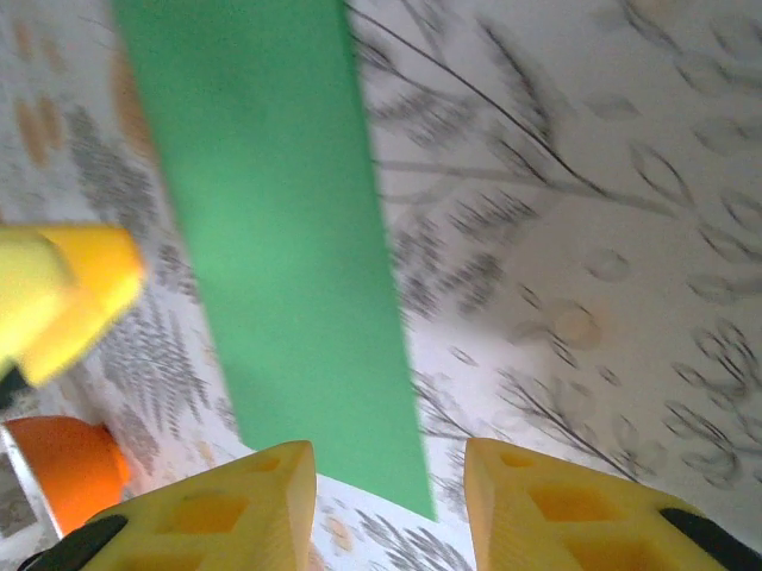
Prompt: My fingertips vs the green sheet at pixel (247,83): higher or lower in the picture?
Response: lower

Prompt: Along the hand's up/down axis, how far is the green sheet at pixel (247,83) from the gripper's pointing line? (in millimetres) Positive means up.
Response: 68

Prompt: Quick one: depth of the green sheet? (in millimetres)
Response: 129

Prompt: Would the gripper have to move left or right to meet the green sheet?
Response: left

